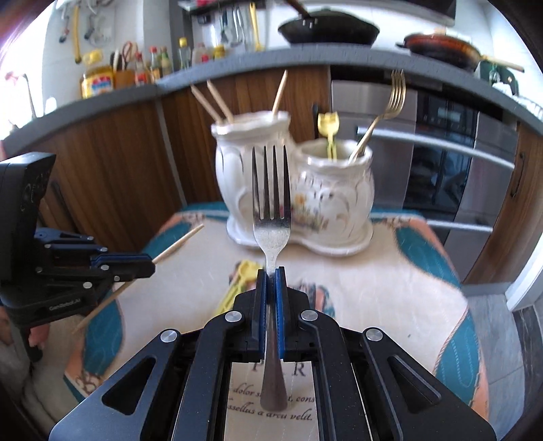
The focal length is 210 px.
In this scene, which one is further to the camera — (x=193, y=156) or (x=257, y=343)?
(x=193, y=156)

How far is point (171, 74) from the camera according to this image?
711 mm

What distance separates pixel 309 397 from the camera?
0.114 metres

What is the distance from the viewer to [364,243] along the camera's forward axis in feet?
0.715

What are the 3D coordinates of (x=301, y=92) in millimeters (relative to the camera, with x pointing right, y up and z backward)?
(66, 289, -390)

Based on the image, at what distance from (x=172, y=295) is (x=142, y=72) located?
922mm

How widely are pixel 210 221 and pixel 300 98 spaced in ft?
1.069

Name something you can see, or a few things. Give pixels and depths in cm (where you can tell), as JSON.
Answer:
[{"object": "silver fork", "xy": [272, 236], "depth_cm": 13.5}, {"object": "yellow utensil", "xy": [328, 126], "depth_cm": 21.6}, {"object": "steel oven", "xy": [458, 163]}, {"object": "gold fork", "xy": [390, 102], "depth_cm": 17.3}, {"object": "holder", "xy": [305, 190], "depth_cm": 19.2}]

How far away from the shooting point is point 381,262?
0.217m

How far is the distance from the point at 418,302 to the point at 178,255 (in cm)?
29.6

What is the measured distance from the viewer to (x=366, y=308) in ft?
0.570

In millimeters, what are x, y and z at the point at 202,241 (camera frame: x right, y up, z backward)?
(-97, -24, -284)

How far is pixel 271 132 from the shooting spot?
0.585 feet

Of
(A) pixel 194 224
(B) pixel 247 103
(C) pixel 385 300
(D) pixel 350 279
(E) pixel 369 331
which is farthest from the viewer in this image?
(B) pixel 247 103

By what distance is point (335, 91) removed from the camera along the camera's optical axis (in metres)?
0.368

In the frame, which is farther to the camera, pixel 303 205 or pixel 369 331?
pixel 303 205

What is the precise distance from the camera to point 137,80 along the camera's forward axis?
586 mm

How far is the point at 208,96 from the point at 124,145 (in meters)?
0.247
